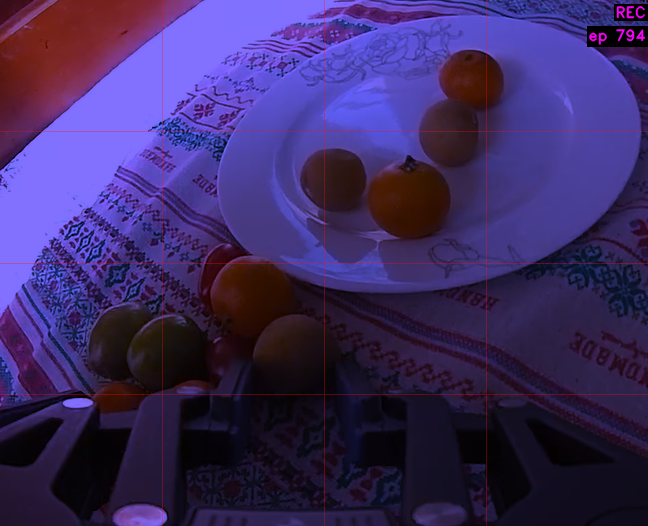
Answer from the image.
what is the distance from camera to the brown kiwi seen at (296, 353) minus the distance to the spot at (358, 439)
by 1.9 inches
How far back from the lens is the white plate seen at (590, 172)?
About 7.0 inches.
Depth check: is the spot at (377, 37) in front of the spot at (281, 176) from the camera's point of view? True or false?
false
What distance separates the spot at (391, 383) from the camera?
The spot at (391, 383) sits about 6.4 inches away.
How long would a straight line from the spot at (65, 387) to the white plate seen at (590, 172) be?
I'd say 9.6 inches.
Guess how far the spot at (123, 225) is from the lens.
10.6 inches.
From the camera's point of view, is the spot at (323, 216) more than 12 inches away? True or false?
false
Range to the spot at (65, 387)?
8.3 inches or so.
